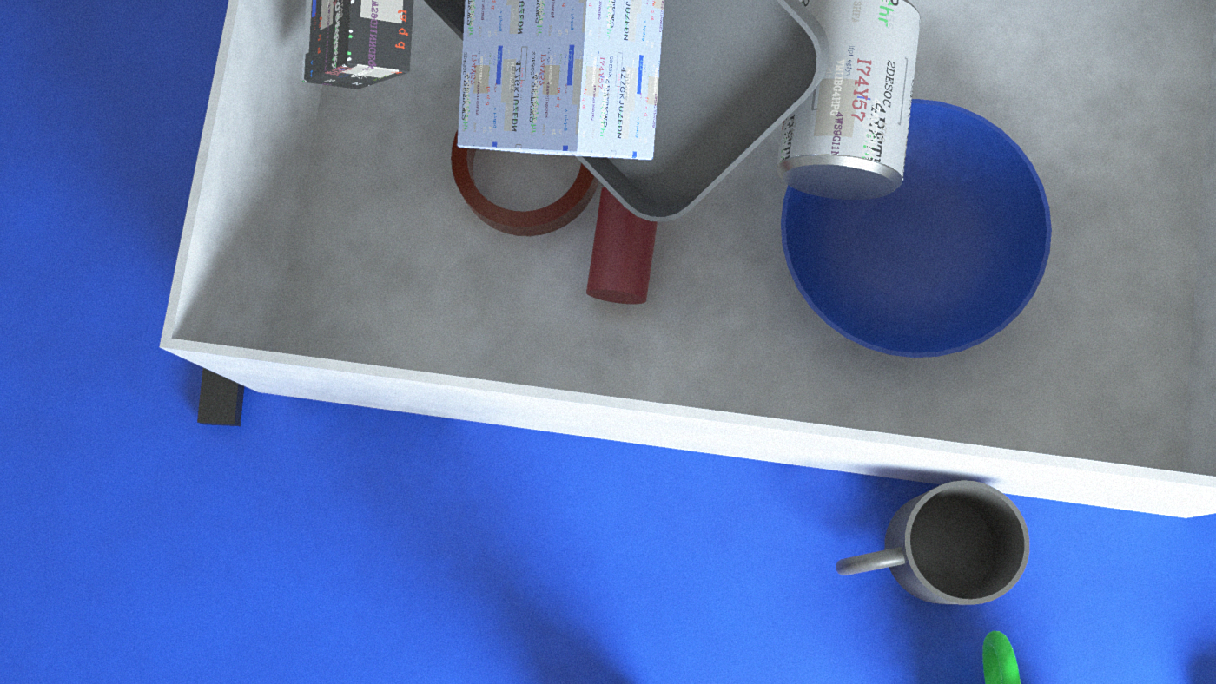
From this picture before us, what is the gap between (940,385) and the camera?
2.924 ft

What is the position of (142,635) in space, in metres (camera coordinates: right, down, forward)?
(-0.301, 0.190, 0.901)

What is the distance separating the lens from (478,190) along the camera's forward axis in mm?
911

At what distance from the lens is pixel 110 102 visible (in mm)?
969

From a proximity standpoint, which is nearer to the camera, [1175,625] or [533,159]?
[1175,625]

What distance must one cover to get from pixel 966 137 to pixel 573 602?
15.20 inches

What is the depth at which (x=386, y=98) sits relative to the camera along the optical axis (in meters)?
0.953

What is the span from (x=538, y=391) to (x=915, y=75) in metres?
0.369

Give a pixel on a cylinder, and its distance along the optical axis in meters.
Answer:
(620, 253), 0.881 meters

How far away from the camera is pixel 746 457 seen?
2.910 feet

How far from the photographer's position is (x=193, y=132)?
3.153 ft

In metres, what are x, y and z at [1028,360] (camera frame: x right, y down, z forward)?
(0.269, 0.012, 0.890)

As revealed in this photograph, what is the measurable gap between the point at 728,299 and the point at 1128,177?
0.892 ft

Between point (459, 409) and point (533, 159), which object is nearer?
point (459, 409)

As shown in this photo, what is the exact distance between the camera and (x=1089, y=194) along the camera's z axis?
906 mm

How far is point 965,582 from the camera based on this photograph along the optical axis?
2.845 ft

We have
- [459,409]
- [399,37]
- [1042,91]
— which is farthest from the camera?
[1042,91]

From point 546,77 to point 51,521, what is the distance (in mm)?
463

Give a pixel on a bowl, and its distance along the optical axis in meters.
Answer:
[927, 241], 0.904 meters
